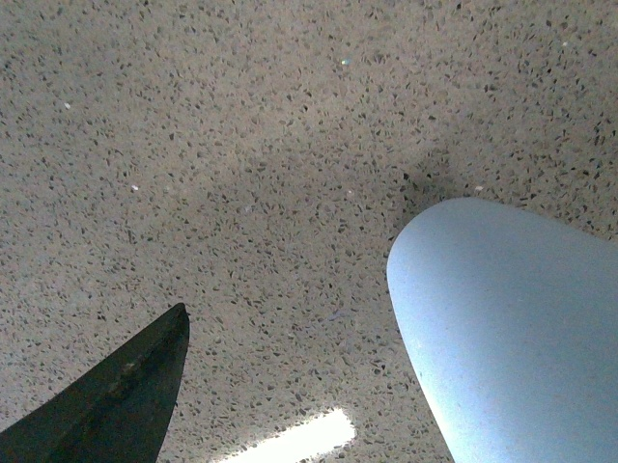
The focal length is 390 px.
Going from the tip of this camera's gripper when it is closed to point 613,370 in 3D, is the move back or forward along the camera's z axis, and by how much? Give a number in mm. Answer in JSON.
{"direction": "back", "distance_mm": 43}

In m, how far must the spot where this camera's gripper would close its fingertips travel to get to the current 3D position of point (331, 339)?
0.08

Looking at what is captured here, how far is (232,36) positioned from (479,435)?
17.6 cm

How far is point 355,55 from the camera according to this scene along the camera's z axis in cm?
16.5

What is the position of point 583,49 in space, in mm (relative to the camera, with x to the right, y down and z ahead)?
(109, -75, 152)

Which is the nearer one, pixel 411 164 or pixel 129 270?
pixel 411 164

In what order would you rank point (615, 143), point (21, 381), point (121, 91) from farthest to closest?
point (21, 381) → point (121, 91) → point (615, 143)

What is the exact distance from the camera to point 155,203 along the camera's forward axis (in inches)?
7.28

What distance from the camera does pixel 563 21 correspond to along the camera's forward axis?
15.2 centimetres

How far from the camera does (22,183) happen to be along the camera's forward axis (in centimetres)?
19.4

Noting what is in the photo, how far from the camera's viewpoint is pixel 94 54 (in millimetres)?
183

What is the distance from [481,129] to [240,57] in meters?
0.11

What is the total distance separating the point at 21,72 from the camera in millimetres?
189

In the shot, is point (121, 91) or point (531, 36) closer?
point (531, 36)

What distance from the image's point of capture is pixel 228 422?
0.624 ft

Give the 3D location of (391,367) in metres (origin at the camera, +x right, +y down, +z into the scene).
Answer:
(0.038, 0.059, 0.175)

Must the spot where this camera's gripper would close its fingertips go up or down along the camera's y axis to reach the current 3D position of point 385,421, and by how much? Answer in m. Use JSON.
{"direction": "down", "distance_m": 0.064}

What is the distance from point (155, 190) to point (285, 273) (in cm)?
7.4

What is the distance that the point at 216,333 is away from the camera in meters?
0.19

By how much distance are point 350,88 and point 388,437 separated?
0.525ft

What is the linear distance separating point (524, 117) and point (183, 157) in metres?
0.15

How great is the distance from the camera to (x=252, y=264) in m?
0.18

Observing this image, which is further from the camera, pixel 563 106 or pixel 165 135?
pixel 165 135

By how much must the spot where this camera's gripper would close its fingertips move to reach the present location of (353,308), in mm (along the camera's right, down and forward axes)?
(12, 11, 74)

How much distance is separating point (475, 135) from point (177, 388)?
14.6 centimetres

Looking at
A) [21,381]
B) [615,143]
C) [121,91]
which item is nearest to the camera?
[615,143]

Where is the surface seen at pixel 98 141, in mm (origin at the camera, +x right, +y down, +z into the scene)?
(-102, -47, 186)
